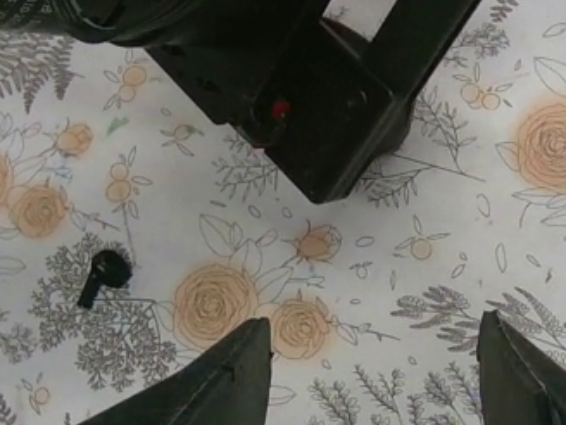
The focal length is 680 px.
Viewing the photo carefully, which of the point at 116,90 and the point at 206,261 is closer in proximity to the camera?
the point at 206,261

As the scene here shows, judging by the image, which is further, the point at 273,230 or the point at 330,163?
the point at 273,230

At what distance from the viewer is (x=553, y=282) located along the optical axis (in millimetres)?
274

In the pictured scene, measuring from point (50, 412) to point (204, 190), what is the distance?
0.405 ft

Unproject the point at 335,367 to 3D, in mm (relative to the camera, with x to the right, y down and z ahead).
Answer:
(23, 67, 291)

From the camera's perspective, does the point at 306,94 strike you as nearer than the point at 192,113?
Yes

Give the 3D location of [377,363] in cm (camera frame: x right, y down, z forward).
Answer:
(4.0, 6.5, 28.6)

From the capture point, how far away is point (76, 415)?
1.047 ft

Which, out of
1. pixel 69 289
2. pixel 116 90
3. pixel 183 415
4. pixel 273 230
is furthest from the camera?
pixel 116 90

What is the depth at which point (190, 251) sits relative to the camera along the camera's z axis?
1.069ft

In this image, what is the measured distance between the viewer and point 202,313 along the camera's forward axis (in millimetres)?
315

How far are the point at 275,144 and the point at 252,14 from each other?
0.05 meters

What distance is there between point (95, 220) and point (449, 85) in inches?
7.15

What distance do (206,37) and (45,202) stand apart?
17.5 centimetres

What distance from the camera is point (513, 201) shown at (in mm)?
288

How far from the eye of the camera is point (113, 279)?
325mm

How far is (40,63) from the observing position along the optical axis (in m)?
0.38

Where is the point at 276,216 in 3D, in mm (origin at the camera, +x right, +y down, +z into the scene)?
(-2, 2, 318)

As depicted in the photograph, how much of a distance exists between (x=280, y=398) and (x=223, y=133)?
0.423 ft

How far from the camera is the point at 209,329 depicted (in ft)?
1.02

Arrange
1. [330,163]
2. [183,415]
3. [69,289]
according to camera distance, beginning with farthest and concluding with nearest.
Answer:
1. [69,289]
2. [330,163]
3. [183,415]

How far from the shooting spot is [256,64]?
0.741 feet

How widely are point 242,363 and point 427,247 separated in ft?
0.62
